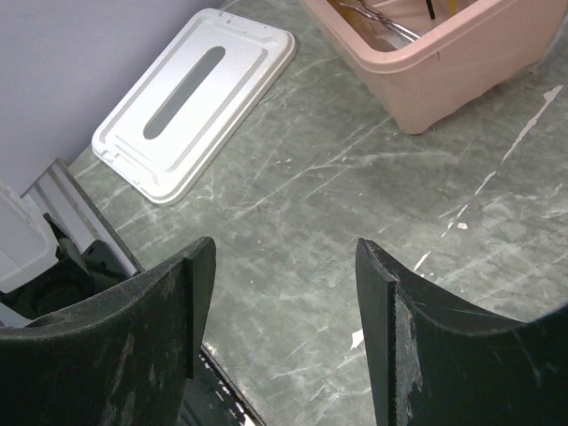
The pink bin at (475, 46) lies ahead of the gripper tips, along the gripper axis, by 22.6 centimeters.
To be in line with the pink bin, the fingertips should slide 14.8 centimeters right.
